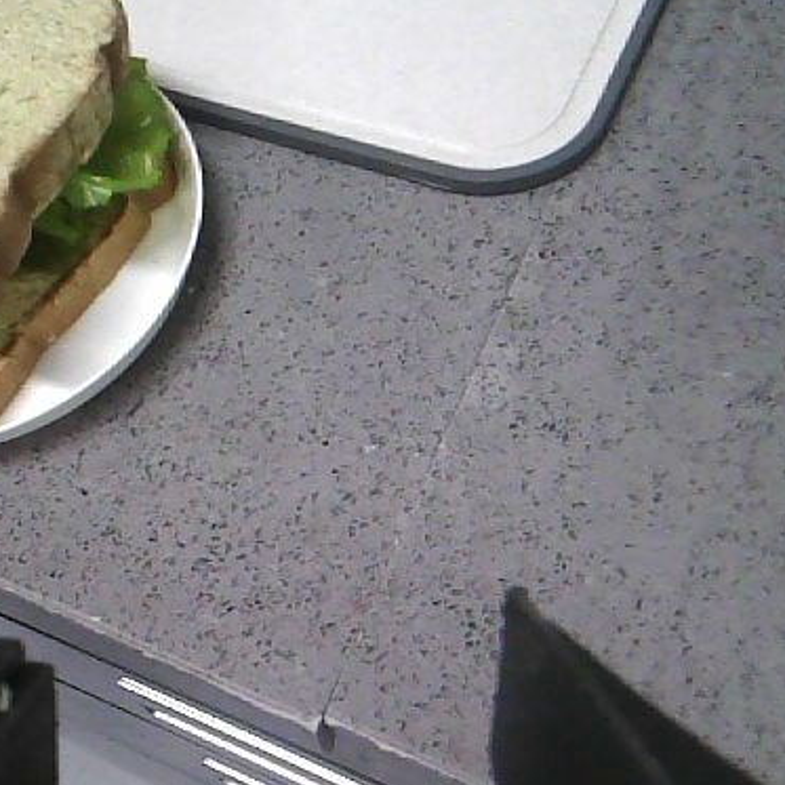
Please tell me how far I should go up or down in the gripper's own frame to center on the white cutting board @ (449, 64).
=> 6.0 cm up
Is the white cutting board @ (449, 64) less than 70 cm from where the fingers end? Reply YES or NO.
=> YES
